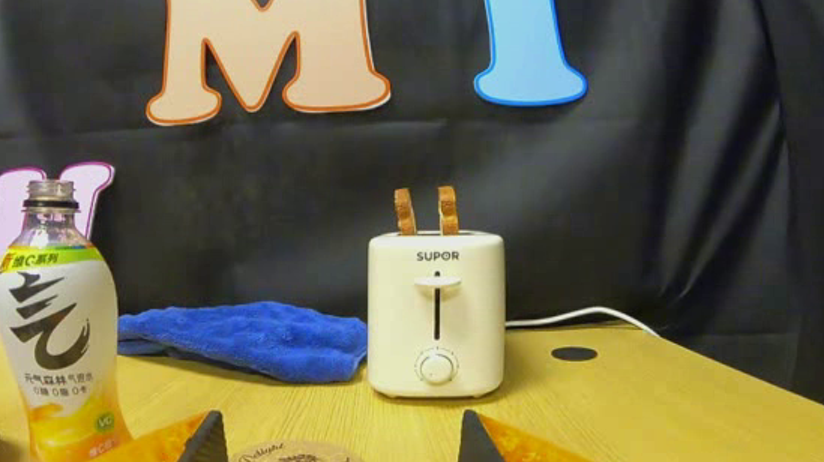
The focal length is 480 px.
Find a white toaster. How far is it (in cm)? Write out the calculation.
Pixel: (437, 273)
Endpoints: (366, 314), (503, 314)
Size in the image = 503 − 366 = 137 px
True size ≈ 12.5 cm
Depth = focal length × true size ÷ size in the image = 480 × 12.5 ÷ 137 = 43.8 cm
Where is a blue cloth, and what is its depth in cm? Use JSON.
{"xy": [284, 341], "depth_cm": 53.6}
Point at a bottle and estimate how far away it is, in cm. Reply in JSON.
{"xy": [57, 311], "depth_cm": 19.5}
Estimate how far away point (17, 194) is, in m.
0.799
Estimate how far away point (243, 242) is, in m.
0.793
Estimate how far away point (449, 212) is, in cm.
51.0
